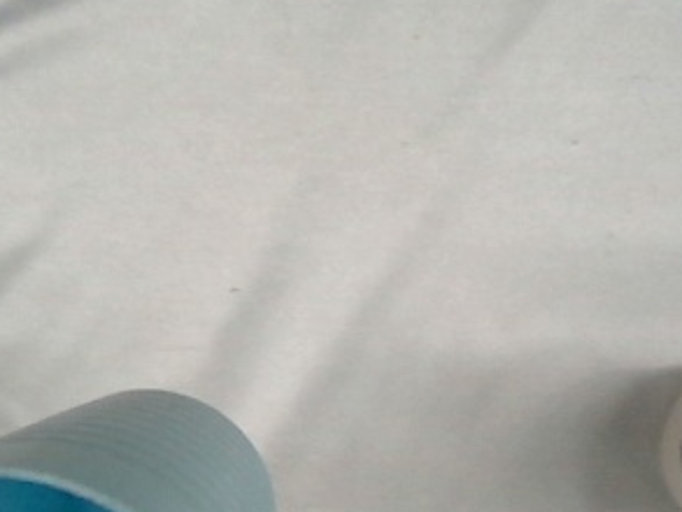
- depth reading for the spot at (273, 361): 42.3 centimeters.
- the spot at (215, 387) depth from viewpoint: 42.3 centimeters.
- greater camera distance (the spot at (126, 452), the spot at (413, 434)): The spot at (413, 434).
